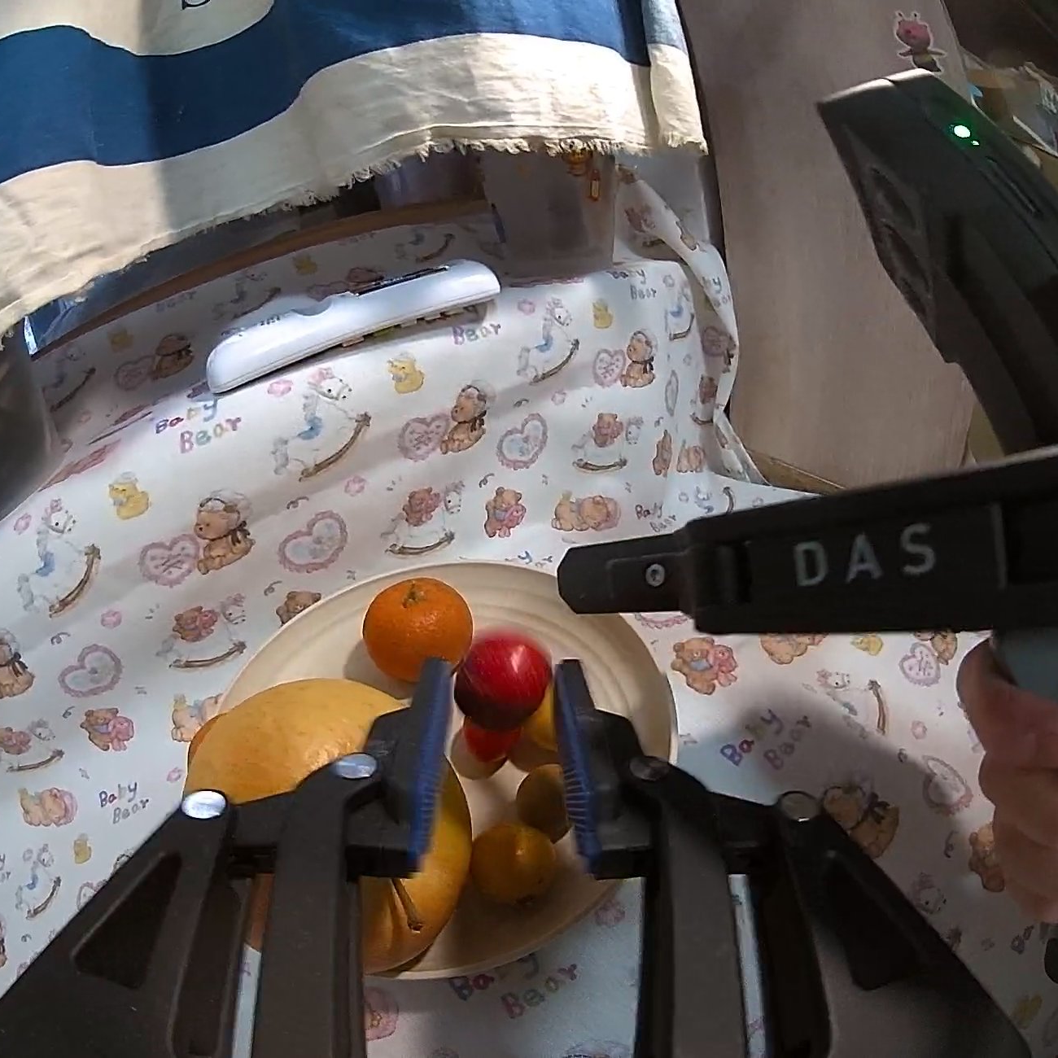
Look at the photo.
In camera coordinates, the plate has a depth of 12.1 cm.
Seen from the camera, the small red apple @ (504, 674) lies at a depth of 10.9 cm.
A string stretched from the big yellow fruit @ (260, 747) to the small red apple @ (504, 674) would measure 6.1 cm.
